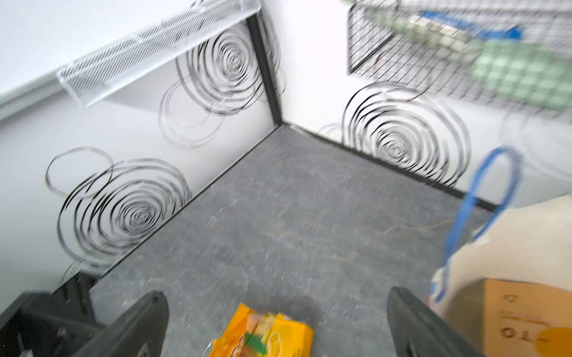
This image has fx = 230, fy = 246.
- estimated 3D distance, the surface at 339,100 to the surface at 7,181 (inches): 30
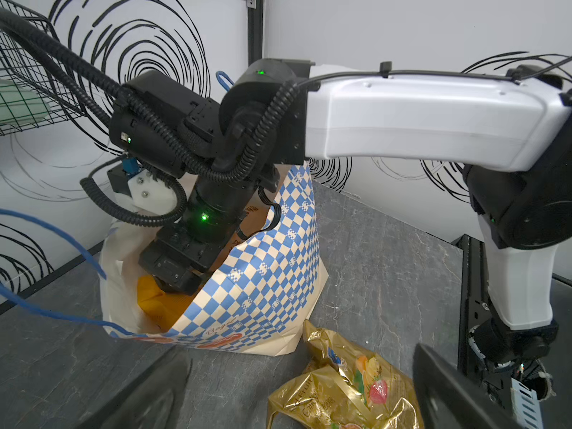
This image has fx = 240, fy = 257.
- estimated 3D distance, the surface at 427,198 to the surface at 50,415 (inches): 33
